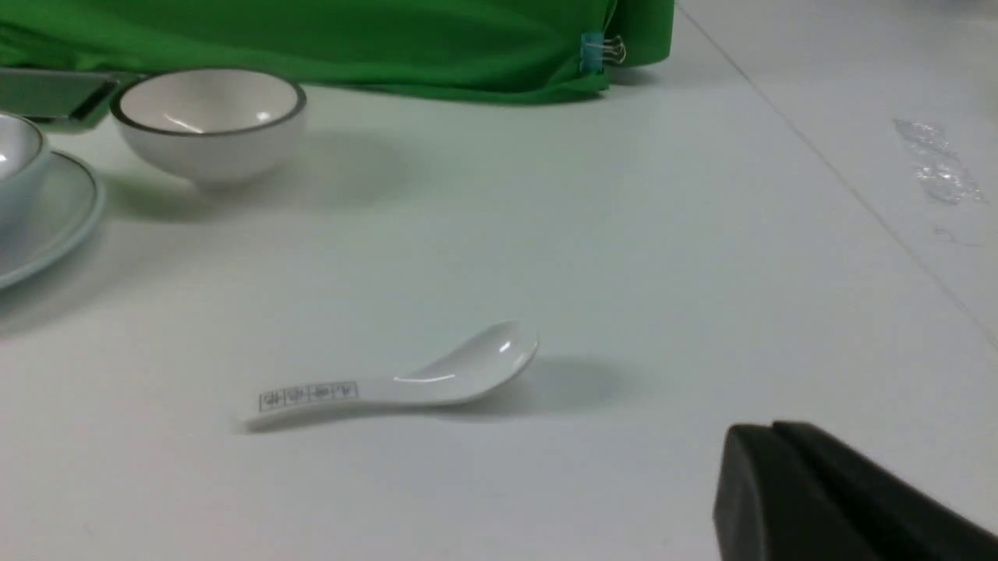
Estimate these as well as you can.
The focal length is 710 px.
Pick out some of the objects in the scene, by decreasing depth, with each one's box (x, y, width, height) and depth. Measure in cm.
green cloth: [0, 0, 673, 104]; 62.3 cm
clear tape: [894, 119, 92, 86]; 59.5 cm
gray metal tray: [0, 68, 140, 64]; 53.5 cm
white bowl: [111, 69, 195, 118]; 47.2 cm
white plate: [0, 151, 105, 139]; 39.8 cm
white bowl: [0, 113, 51, 121]; 38.4 cm
white spoon: [241, 322, 299, 107]; 32.0 cm

